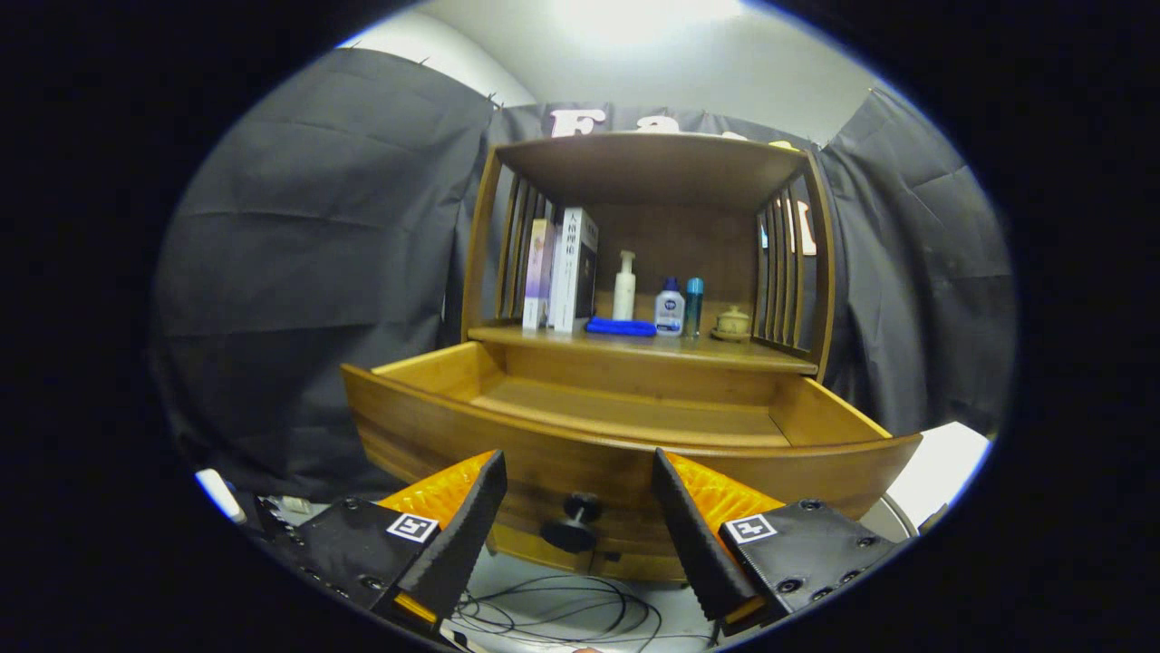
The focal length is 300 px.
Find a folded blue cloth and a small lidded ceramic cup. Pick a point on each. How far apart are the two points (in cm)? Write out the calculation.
Folded blue cloth: pixel (621, 326), depth ≈ 55.7 cm
Small lidded ceramic cup: pixel (732, 322), depth ≈ 56.1 cm
Offset in the image plane ≈ 23.6 cm
Depth offset = 56.1 − 55.7 = 0.4 cm
Distance = √(offset in the image plane² + depth offset²) = √(23.6² + 0.4²) = 23.6 cm
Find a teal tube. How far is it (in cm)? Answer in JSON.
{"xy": [693, 307], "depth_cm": 59.0}
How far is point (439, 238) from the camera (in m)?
0.903
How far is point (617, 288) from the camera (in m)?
0.621
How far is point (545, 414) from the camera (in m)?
0.415
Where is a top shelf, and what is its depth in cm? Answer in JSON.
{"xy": [652, 159], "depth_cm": 44.0}
